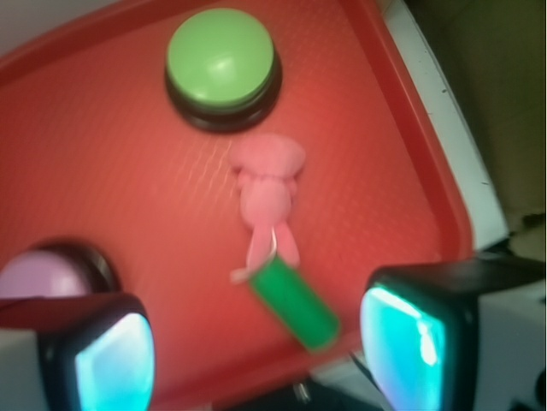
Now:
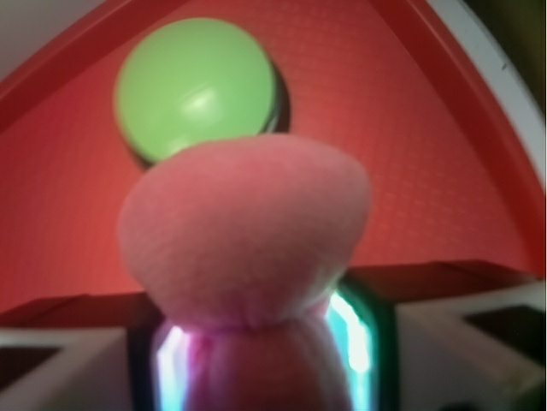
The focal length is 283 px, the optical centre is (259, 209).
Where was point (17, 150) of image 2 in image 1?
[75, 75]
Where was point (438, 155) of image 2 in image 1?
[378, 142]
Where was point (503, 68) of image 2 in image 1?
[444, 92]
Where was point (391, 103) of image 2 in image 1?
[352, 99]
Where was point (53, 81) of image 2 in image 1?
[115, 31]
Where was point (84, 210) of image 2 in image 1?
[119, 128]
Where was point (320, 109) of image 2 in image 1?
[302, 93]
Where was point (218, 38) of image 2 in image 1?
[242, 27]
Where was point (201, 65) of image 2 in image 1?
[227, 42]
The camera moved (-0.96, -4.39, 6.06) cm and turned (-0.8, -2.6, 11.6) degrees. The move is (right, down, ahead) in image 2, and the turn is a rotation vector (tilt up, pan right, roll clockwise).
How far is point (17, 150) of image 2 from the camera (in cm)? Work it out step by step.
Same point in image 1: (75, 75)
Lens distortion: too large to triangulate
Depth ≈ 16.0 cm
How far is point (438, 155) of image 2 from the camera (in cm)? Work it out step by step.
Same point in image 1: (378, 142)
Lens distortion: too large to triangulate
Depth ≈ 15.2 cm
